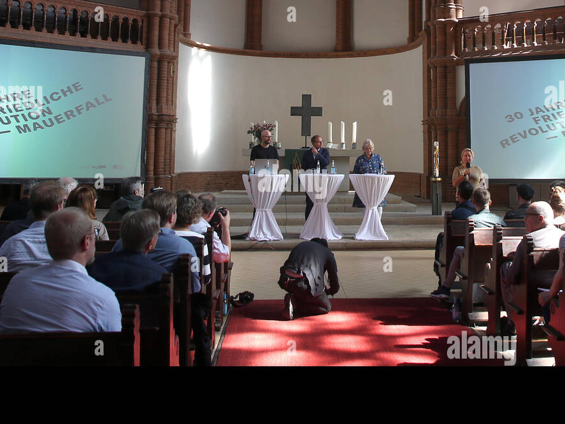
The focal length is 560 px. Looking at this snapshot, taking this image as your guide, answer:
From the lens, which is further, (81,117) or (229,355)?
(81,117)

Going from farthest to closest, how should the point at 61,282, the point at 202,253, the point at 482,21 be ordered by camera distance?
1. the point at 482,21
2. the point at 202,253
3. the point at 61,282

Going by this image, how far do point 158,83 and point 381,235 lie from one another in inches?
227

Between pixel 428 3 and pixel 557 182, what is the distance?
791 centimetres

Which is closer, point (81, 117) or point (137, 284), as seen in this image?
point (137, 284)

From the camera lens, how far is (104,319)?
1851 mm

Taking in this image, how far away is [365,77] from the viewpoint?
43.6 ft

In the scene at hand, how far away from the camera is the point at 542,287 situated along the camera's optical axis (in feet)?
10.2

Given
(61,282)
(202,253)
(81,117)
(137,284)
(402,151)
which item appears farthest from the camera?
(402,151)

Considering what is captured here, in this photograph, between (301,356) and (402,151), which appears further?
(402,151)

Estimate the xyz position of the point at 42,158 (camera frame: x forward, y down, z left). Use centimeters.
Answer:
(784, -75, 335)

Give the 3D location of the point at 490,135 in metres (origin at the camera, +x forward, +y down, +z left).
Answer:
(8.58, -1.19, -3.22)

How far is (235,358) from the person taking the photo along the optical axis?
10.9 feet

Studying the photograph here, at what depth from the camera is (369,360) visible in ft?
10.6

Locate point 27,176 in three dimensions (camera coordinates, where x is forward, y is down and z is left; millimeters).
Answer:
(7756, -486, 3508)

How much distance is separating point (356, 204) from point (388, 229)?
2.47 ft

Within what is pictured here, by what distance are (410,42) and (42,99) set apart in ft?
27.3

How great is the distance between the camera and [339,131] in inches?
531

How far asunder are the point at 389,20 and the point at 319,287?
1071 cm

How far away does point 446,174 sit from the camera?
11495 mm

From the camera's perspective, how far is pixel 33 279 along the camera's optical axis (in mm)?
1847

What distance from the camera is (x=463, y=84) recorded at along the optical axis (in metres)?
11.0

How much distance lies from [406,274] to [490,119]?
12.7ft
